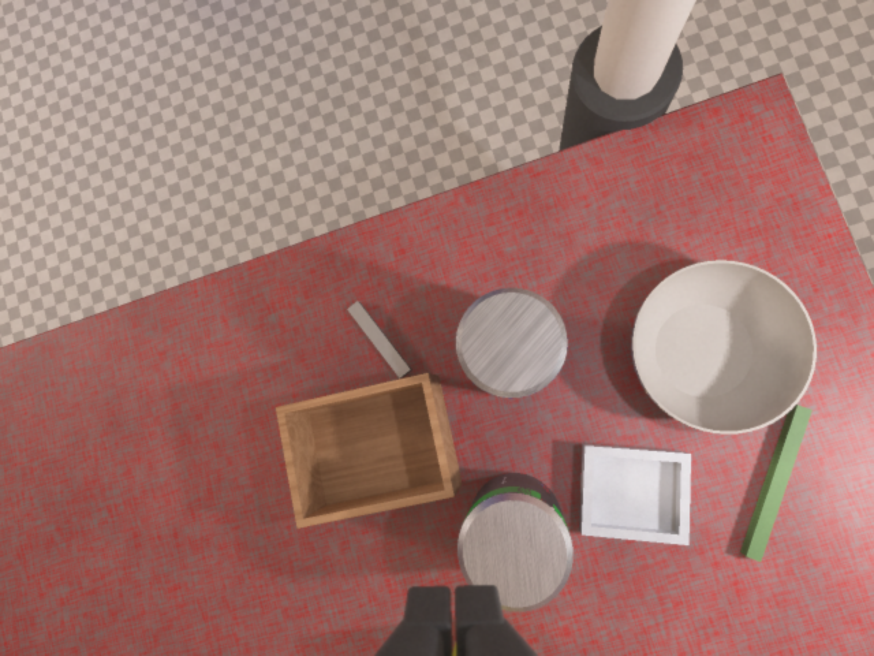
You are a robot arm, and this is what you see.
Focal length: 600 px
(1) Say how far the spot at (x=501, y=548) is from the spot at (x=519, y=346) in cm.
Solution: 13 centimetres
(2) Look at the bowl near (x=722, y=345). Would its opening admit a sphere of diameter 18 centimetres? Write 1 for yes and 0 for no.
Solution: 0
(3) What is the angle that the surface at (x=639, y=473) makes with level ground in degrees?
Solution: 0 deg
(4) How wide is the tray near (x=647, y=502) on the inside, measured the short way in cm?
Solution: 5 centimetres
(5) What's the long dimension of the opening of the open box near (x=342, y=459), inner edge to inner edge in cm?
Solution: 11 centimetres
